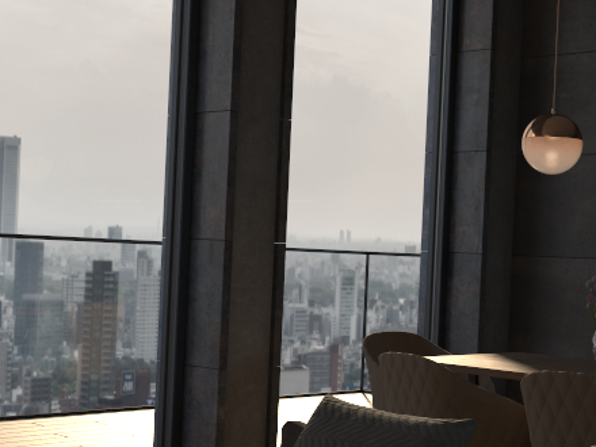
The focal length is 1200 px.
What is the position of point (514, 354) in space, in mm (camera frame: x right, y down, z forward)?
(917, 556, 5012)

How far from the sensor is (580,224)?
6.80 metres

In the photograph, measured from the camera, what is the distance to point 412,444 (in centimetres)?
283

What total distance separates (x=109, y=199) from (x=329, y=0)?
5.74 ft

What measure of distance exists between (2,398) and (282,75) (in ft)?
6.53

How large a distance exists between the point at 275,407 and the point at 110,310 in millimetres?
932

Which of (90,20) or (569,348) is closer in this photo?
(90,20)

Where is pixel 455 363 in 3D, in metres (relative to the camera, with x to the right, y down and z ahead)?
(0.59, 0.53, 4.45)

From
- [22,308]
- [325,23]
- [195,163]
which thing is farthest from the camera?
[325,23]

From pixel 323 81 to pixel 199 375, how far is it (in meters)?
1.75

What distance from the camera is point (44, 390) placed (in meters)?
5.33

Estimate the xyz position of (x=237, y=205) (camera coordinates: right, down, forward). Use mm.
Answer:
(-278, -85, 5704)

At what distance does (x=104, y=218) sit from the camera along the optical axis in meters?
5.53

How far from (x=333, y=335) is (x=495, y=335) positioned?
1.12 m

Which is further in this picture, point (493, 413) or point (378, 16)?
point (378, 16)

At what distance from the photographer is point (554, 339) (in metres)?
6.89

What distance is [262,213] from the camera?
19.0ft

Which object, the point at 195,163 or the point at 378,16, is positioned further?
the point at 378,16

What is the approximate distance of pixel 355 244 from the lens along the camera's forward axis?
21.7 feet

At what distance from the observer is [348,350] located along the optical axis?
21.6 feet

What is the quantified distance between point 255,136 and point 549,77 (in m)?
2.15

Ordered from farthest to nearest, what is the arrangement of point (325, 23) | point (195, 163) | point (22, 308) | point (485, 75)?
point (485, 75) > point (325, 23) > point (195, 163) > point (22, 308)

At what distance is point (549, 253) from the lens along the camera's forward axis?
6951 mm
